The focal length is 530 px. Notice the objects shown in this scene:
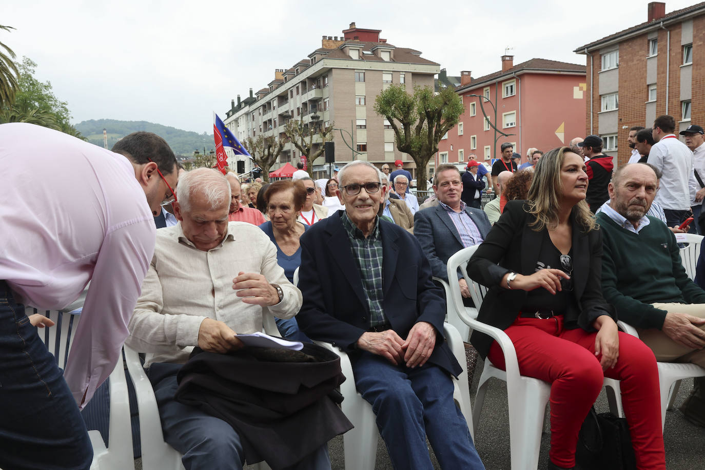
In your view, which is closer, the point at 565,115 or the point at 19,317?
the point at 19,317

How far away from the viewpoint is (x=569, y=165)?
326 centimetres

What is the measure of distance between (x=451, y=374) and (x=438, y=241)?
2138 mm

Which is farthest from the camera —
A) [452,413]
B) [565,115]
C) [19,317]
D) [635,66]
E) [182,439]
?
[565,115]

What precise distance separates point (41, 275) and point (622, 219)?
3.33 m

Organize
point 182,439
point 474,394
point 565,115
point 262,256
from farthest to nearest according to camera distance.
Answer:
point 565,115 → point 474,394 → point 262,256 → point 182,439

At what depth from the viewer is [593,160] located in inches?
291

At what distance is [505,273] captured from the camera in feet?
9.64

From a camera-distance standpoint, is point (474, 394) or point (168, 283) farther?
point (474, 394)

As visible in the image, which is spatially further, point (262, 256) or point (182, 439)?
point (262, 256)

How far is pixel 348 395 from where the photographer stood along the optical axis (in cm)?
252

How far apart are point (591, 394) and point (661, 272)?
125cm

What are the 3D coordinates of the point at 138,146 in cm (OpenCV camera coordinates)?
(-85, -35, 211)

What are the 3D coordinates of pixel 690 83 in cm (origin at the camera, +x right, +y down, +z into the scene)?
(1867, -838, 2942)

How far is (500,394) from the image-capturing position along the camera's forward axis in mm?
3867

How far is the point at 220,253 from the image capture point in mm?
2783

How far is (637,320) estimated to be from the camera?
310 cm

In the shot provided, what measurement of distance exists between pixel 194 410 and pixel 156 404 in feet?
0.54

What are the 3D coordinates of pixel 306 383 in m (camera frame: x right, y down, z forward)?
(-0.18, 0.58, 2.09)

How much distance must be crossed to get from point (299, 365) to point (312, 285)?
86 cm

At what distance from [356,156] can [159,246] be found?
56505 millimetres

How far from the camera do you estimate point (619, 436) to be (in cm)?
266

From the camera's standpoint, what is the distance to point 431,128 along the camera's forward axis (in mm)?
35375
